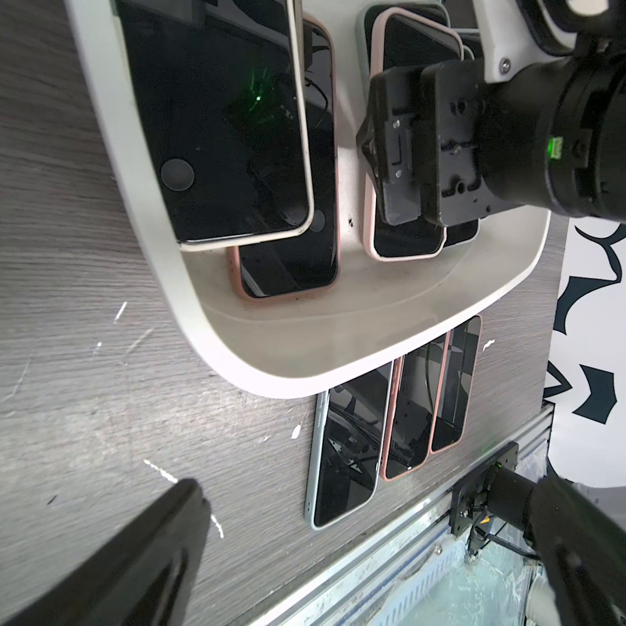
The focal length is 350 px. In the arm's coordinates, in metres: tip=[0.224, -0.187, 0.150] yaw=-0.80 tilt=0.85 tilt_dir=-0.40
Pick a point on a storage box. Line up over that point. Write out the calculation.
Storage box: at (264, 373)
Where the gripper would land: (179, 371)
Gap right in the image: about 0.004 m
Gap up in the image: about 0.018 m
Image right, in the arm's axes = (cos(yaw), sin(yaw)) = (cos(-0.80), sin(-0.80)) = (0.697, -0.717)
Image up, in the arm's axes = (-sin(yaw), cos(yaw)) = (0.717, 0.697)
Move = gap right * image right + gap up * image up = 0.004 * (0.697, -0.717) + 0.018 * (0.717, 0.697) = (0.016, 0.010) m
Goal = tip + move = (0.224, -0.187) + (0.016, 0.010) = (0.240, -0.177) m
Distance to move = sqrt(0.016^2 + 0.010^2) = 0.019 m
Lined up before the move (within 0.02 m)? 0.019 < 0.02, so yes
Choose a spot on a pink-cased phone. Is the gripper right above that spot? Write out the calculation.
Pink-cased phone: at (401, 239)
Where the gripper would land: (179, 371)
Gap right in the image: about 0.155 m
Gap up in the image: about 0.065 m
Image right, in the arm's axes = (cos(yaw), sin(yaw)) = (cos(-0.80), sin(-0.80)) = (0.697, -0.717)
Image up, in the arm's axes = (-sin(yaw), cos(yaw)) = (0.717, 0.697)
Move = gap right * image right + gap up * image up = 0.155 * (0.697, -0.717) + 0.065 * (0.717, 0.697) = (0.155, -0.066) m
Goal = tip + move = (0.224, -0.187) + (0.155, -0.066) = (0.379, -0.253) m
Distance to move = sqrt(0.155^2 + (-0.066)^2) = 0.168 m
Lined up (within 0.02 m)? 0.168 >= 0.02, so no
